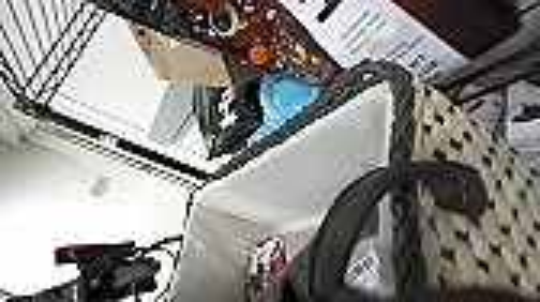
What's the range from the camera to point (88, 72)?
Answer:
Estimated at 37.1 in.
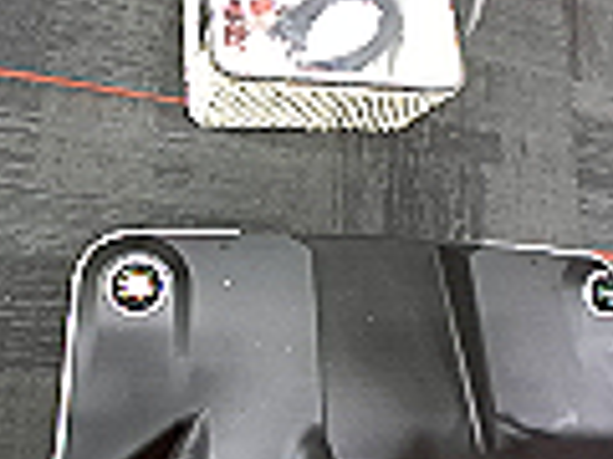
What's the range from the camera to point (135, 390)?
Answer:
Estimated at 14.8 in.
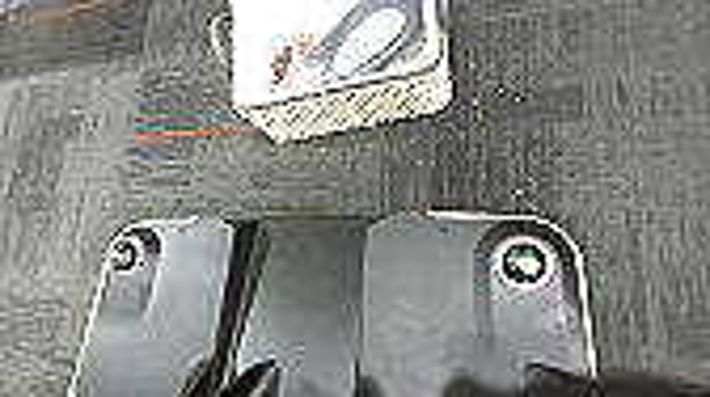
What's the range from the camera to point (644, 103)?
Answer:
Estimated at 24.3 in.
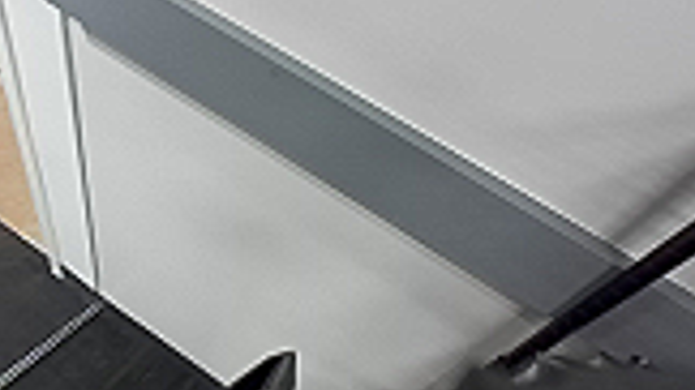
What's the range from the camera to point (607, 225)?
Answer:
Estimated at 17.8 in.
